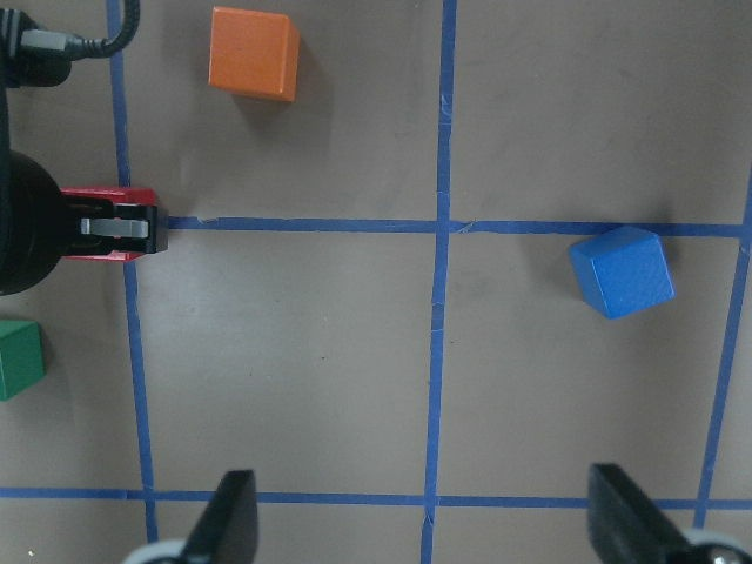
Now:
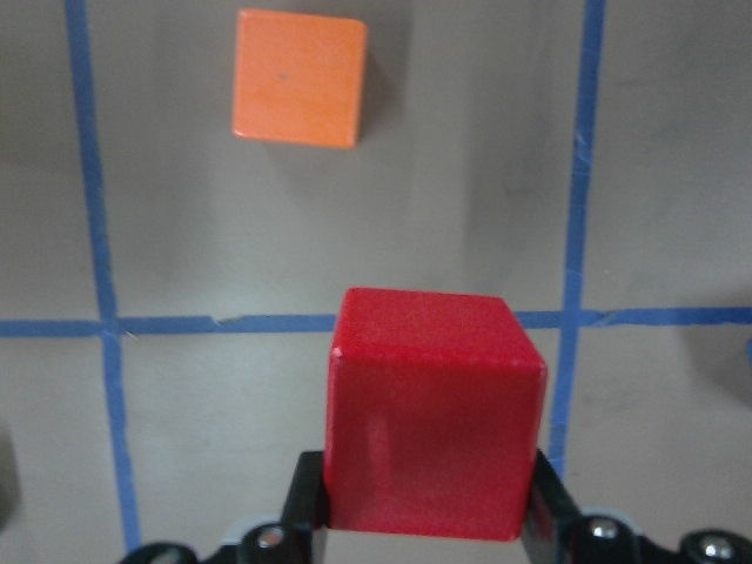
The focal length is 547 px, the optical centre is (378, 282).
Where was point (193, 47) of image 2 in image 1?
[187, 34]
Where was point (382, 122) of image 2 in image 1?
[311, 86]
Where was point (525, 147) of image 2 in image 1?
[407, 105]
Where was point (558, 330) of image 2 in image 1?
[434, 234]
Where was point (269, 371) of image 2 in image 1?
[233, 260]
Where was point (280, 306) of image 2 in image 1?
[241, 212]
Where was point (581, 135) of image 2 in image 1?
[444, 97]
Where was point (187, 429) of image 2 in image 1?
[175, 301]
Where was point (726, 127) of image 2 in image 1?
[543, 93]
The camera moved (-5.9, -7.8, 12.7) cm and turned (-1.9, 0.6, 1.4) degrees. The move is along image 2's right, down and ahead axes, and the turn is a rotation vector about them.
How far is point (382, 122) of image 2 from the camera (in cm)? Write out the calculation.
Same point in image 1: (311, 86)
Lens distortion: small
With the camera's turn undone = (311, 86) rotated by (1.9, -0.6, -1.4) degrees = (299, 67)
Parallax in x = 299 − 382 = -83 px
Pixels from centre = 299 − 378 = -79 px
Depth = (focal length × move right − pixels from centre × move ahead) / parallax = (547 × (-5.9) − (-79) × 12.7) / (-83) = (-3227.3 − (-1003.3)) / (-83) = -2224 / (-83) = 26.8 cm
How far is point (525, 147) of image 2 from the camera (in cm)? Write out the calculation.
Same point in image 1: (407, 105)
Lens distortion: small
With the camera's turn undone = (407, 105) rotated by (1.9, -0.6, -1.4) degrees = (397, 84)
Parallax in x = 397 − 525 = -128 px
Pixels from centre = 397 − 378 = 19 px
Depth = (focal length × move right − pixels from centre × move ahead) / parallax = (547 × (-5.9) − 19 × 12.7) / (-128) = (-3227.3 − 241.3) / (-128) = -3468.6 / (-128) = 27.1 cm
